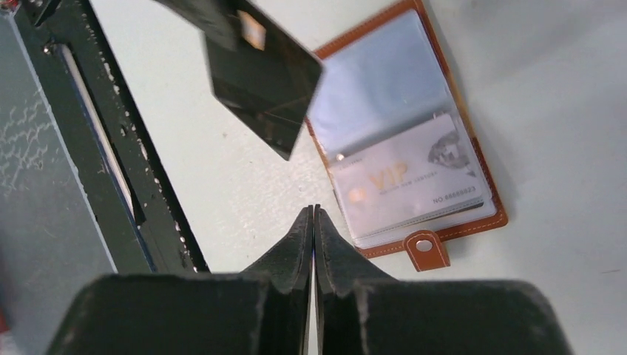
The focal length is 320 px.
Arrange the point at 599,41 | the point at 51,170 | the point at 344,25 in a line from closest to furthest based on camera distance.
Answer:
1. the point at 599,41
2. the point at 344,25
3. the point at 51,170

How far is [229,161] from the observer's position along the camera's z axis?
28.8 centimetres

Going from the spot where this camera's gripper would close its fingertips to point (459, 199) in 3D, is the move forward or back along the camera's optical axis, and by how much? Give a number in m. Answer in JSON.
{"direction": "forward", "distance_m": 0.044}

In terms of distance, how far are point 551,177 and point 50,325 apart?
624 millimetres

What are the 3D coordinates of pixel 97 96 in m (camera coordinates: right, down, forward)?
(-0.248, -0.092, 0.357)

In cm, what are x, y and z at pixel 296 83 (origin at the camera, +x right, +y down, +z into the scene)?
(-0.7, -3.2, 10.8)

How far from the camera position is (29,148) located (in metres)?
0.426

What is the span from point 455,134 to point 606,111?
77 millimetres

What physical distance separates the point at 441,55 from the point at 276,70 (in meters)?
0.135

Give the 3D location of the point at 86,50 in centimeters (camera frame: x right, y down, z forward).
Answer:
(-25.8, -14.3, 35.5)

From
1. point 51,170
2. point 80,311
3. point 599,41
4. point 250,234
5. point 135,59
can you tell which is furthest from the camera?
point 51,170

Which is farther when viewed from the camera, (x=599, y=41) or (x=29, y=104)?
(x=29, y=104)

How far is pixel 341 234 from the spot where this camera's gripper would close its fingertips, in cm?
10.4

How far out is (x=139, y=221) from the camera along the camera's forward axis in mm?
345

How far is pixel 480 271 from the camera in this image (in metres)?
0.208

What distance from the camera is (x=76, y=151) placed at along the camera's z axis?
1.241 ft

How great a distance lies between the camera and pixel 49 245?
43.3 centimetres

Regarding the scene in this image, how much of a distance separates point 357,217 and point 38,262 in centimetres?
49.2

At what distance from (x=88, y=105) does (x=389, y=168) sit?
35.5 centimetres

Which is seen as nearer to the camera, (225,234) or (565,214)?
(565,214)

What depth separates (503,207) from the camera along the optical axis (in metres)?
0.196

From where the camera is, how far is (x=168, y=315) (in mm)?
31

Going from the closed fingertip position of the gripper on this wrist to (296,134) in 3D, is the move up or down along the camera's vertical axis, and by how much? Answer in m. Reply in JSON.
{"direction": "up", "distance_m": 0.035}

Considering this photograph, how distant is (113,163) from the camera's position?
1.169ft

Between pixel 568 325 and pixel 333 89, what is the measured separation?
0.210 m

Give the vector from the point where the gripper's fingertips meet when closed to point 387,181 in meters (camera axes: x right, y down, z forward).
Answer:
(0.049, -0.014, 0.064)

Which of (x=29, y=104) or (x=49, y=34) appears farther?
(x=29, y=104)
